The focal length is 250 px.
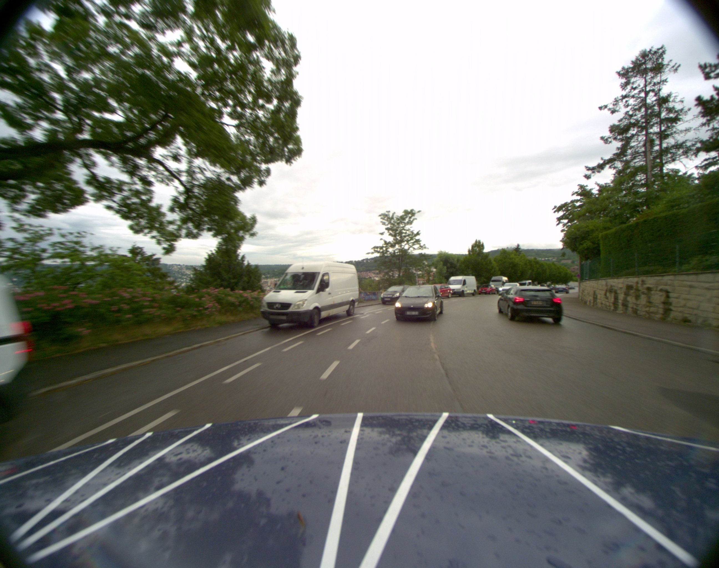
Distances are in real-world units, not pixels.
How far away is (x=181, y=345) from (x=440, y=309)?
10.0 meters

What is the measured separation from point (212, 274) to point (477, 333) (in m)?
19.4

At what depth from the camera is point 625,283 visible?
11.8 m

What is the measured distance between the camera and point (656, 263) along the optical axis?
35.2 ft

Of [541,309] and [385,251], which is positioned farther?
[385,251]

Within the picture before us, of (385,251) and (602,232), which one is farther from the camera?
(385,251)

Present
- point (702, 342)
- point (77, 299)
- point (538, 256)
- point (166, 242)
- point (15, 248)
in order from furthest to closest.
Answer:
point (538, 256)
point (15, 248)
point (166, 242)
point (702, 342)
point (77, 299)

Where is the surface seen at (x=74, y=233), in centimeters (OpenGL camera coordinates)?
(-2161, 398, -1907)

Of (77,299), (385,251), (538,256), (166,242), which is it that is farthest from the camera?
(538,256)

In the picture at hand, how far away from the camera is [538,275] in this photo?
2763 inches

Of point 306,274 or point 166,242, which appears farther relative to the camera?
point 166,242

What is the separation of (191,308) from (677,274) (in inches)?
692

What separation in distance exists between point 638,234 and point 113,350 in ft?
66.7

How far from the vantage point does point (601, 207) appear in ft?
65.3

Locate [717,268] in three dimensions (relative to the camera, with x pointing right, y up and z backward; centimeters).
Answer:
(1124, 58, -796)

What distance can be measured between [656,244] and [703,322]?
4.25 m

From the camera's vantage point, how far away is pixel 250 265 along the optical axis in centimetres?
2102

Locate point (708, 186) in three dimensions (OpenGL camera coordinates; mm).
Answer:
(12995, 3758, -9432)

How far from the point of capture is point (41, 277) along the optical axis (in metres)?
16.8

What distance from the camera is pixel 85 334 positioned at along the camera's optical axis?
674 centimetres

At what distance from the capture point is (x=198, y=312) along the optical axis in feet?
29.7

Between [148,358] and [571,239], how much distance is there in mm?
25259

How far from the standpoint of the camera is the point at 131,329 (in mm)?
7153
